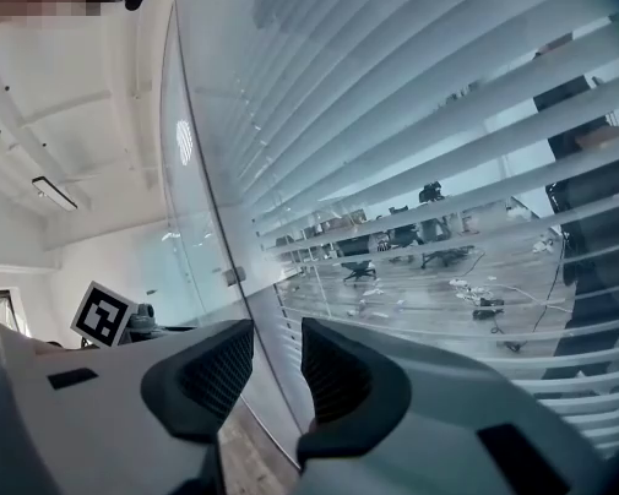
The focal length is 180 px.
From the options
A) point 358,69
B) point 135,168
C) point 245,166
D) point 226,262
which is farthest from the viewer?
point 135,168

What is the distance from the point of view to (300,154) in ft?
0.553

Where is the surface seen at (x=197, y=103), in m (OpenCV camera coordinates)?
(-0.241, -0.322, 0.293)

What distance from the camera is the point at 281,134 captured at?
17.6cm

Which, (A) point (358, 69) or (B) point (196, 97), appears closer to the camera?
(A) point (358, 69)

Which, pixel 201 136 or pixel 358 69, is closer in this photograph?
pixel 358 69

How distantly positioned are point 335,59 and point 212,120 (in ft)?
0.985

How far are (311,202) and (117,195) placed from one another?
502.9cm

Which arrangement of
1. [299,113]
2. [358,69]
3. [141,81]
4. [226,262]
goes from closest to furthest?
[358,69] < [299,113] < [226,262] < [141,81]

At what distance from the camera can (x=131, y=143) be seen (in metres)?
1.827

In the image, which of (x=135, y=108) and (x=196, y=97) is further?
(x=135, y=108)

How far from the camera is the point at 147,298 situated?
2921 millimetres

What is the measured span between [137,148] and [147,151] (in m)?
0.236

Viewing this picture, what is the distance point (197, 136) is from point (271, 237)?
11.12 inches

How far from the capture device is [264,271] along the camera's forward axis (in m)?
0.318

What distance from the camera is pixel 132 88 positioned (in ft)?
3.560

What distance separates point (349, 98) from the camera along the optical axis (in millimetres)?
114

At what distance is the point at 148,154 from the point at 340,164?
394.5cm

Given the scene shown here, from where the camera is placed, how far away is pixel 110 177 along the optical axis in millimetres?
2149

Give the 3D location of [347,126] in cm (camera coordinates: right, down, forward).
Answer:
(3.2, -9.2, 12.7)

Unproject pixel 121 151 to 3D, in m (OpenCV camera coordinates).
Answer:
(-2.998, -1.519, 1.825)

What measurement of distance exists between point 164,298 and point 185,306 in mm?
486

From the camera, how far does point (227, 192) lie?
0.316 m
